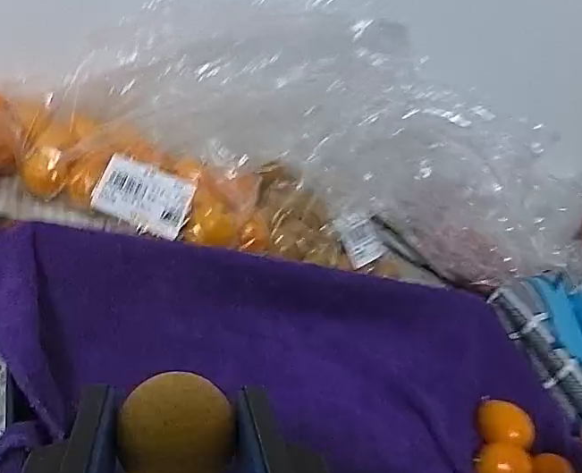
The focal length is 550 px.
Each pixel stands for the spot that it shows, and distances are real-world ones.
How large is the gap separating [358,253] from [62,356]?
223 millimetres

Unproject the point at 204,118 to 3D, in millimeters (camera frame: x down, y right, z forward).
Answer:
(-83, -59, 375)

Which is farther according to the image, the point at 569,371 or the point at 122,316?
the point at 569,371

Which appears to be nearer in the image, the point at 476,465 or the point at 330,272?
the point at 476,465

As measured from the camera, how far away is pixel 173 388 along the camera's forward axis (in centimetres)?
11.2

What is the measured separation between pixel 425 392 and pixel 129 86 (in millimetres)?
278

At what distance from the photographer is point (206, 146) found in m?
0.37

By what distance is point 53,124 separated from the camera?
324mm

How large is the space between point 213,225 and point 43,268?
0.408 ft

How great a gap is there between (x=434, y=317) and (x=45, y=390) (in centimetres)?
26.9

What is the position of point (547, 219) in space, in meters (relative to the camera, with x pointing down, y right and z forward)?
(-0.022, 0.304, 0.597)

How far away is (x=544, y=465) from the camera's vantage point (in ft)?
0.93

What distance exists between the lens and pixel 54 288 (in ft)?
0.78

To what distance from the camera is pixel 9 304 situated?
198 mm

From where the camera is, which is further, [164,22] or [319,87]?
[319,87]

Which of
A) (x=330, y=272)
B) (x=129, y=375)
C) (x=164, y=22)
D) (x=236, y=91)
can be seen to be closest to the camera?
(x=129, y=375)

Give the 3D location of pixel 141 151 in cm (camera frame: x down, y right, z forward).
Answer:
(-5.6, -9.5, 34.4)

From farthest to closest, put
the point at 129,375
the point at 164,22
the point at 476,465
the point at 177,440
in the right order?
1. the point at 164,22
2. the point at 476,465
3. the point at 129,375
4. the point at 177,440

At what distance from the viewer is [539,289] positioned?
440 mm

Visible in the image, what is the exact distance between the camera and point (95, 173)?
1.061ft

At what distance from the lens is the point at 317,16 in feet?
1.35

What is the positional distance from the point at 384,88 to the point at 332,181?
0.10m

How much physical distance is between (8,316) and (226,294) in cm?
12.8
